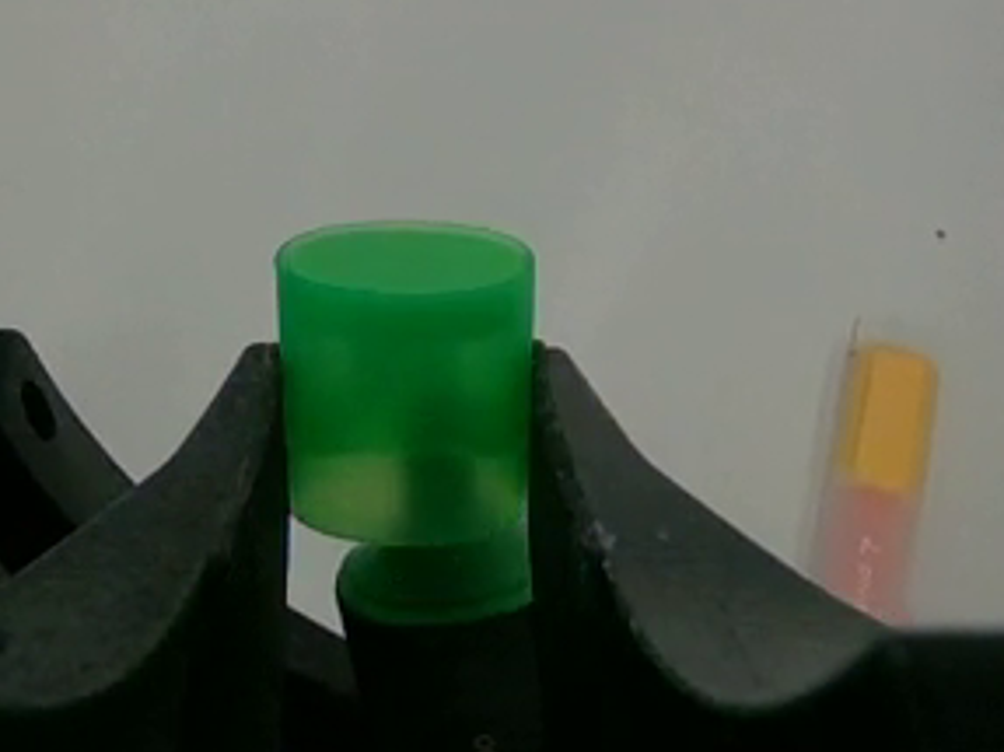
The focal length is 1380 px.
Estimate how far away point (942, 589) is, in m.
0.38
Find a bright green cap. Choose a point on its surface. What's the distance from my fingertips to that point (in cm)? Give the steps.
Where the fingertips would meet: pixel (410, 388), depth ≈ 14.9 cm
Bright green cap: pixel (407, 316), depth ≈ 13.2 cm
Forward = object depth - fingertip depth = 13.2 - 14.9 = -1.7 cm
Right of the fingertips ≈ 0.0 cm
Down from the fingertips ≈ -0.9 cm
Total distance = sqrt(forward^2 + right^2 + down^2) = sqrt((-1.7)^2 + 0.0^2 + (-0.9)^2) = 1.9 cm
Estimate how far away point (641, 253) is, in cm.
44.2
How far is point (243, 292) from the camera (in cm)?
45.7
